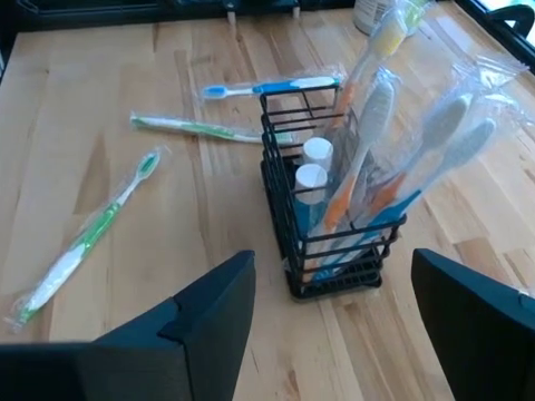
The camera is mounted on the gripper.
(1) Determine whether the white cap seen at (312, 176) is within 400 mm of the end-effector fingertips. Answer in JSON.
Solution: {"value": true}
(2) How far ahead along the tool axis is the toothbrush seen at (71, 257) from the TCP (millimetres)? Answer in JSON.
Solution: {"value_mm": 174}
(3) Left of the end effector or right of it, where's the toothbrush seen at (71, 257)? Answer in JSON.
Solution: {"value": "left"}
